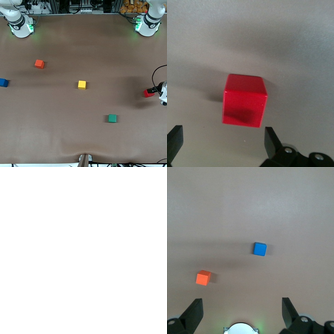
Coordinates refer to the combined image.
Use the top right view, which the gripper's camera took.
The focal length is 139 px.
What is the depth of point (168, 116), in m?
0.25
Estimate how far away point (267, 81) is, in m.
0.20
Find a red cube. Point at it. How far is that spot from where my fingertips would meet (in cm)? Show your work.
Where the fingertips would meet: at (223, 135), depth ≈ 16.4 cm
Red cube: at (244, 100), depth ≈ 16.5 cm
Ahead = object depth − fingertip depth = 16.5 − 16.4 = 0.1 cm
Right of the fingertips ≈ 2.5 cm
Down from the fingertips ≈ -4.1 cm
Distance = √(ahead² + right² + down²) = √(0.1² + 2.5² + (-4.1)²) = 4.8 cm
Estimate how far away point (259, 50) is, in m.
0.18
